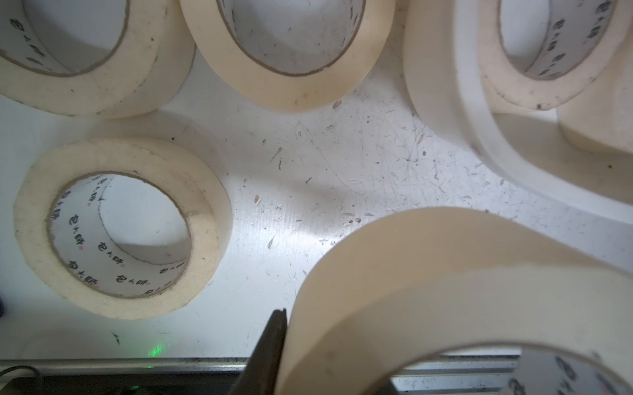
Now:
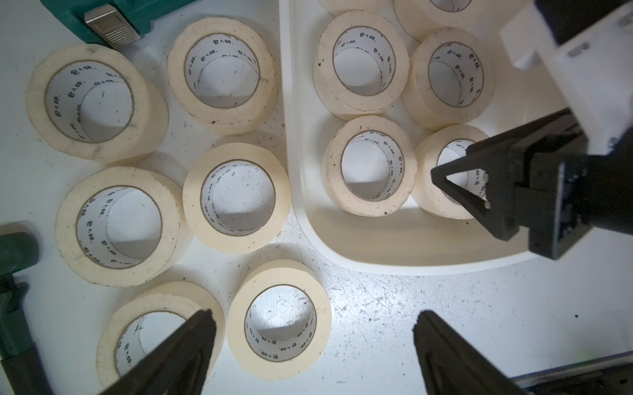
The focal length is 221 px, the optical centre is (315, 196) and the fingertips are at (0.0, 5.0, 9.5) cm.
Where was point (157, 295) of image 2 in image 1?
[121, 146]
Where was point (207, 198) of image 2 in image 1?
out of view
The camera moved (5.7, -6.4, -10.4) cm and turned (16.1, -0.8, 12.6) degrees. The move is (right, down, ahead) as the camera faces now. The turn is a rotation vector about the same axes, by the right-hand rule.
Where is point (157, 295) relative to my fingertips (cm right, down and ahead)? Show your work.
Same point in image 1: (121, 146)
Lens distortion: small, but non-square pixels can throw off triangulation
Depth: about 23.0 cm
Right of the camera: about -16.5 cm
Down from the camera: about 9.7 cm
Offset = (right, down, depth) - fingertips = (-16.5, 9.7, 23.0) - (0.0, 5.0, 9.5) = (-16.5, 4.7, 13.5) cm
Would closing now pinch that exact spot? no
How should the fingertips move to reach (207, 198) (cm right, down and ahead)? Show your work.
Same point in image 1: out of view, so can't triangulate
Depth: about 25.6 cm
Right of the camera = (x - centre x) * depth / focal length = (207 - 315) * 25.6 / 221 = -12.5 cm
Down from the camera = (y - centre y) * depth / focal length = (198 - 196) * 25.6 / 221 = 0.2 cm
Offset = (right, down, depth) - fingertips = (-12.5, 0.2, 25.6) - (0.0, 5.0, 9.5) = (-12.5, -4.8, 16.1) cm
Would closing now pinch that exact spot? no
